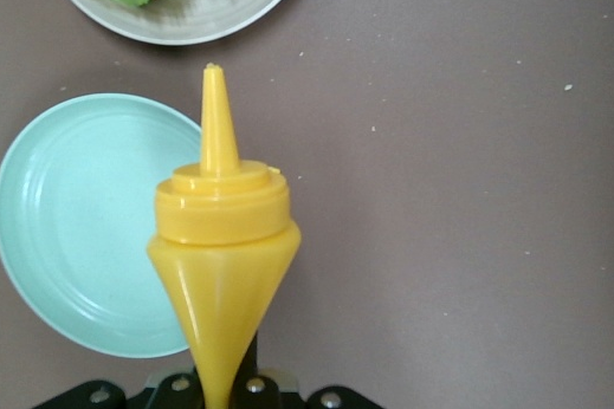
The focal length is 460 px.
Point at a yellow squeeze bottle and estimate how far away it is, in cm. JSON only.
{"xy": [223, 247], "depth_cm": 12.0}
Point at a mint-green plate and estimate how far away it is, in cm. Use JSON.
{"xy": [81, 171], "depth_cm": 34.5}
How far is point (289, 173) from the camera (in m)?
0.330
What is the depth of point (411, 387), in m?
0.352
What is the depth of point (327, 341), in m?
0.353
